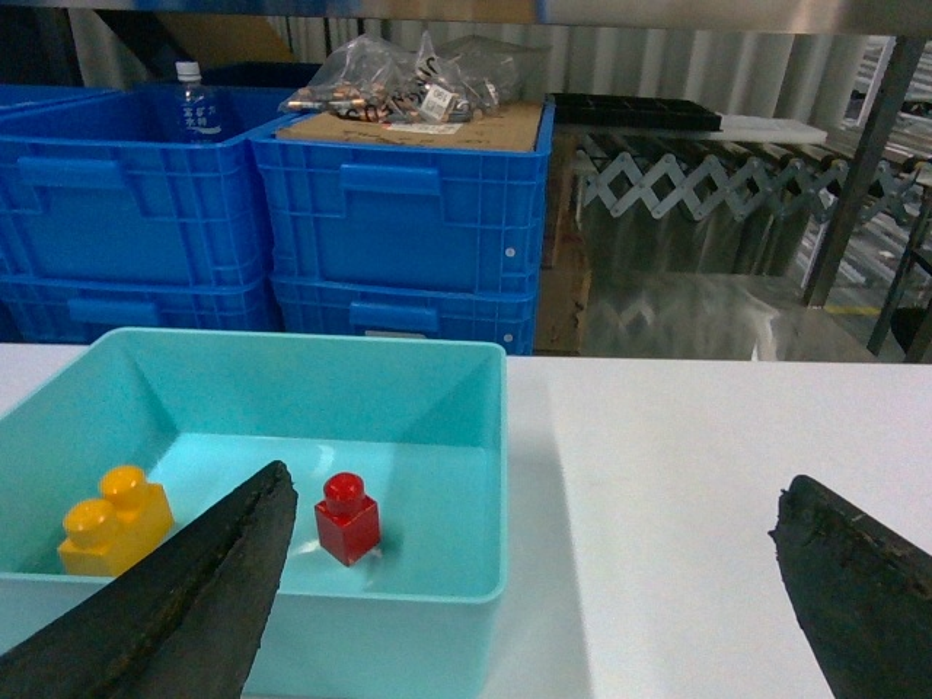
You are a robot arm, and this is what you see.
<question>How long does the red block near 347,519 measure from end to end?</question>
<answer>2.4 inches.</answer>
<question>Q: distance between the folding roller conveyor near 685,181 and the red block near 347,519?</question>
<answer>54.4 inches.</answer>
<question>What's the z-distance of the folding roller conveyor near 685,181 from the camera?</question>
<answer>58.2 inches.</answer>
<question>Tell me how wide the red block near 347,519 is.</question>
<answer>1.6 inches.</answer>
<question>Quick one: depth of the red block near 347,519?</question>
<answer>14.8 inches.</answer>
